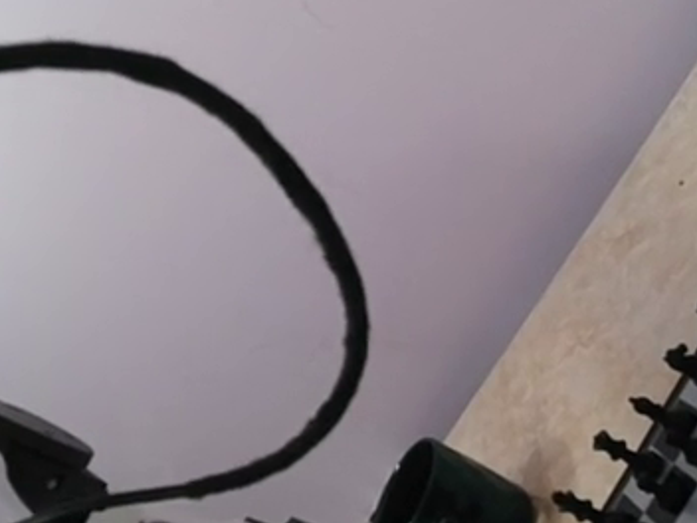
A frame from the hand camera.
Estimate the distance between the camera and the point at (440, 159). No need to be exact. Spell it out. eighty-nine centimetres
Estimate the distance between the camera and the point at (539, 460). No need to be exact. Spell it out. seventy-two centimetres
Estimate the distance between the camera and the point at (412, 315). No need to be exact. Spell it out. ninety-three centimetres
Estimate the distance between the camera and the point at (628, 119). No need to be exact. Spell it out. eighty-nine centimetres
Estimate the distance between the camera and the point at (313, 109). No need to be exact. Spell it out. eighty-eight centimetres
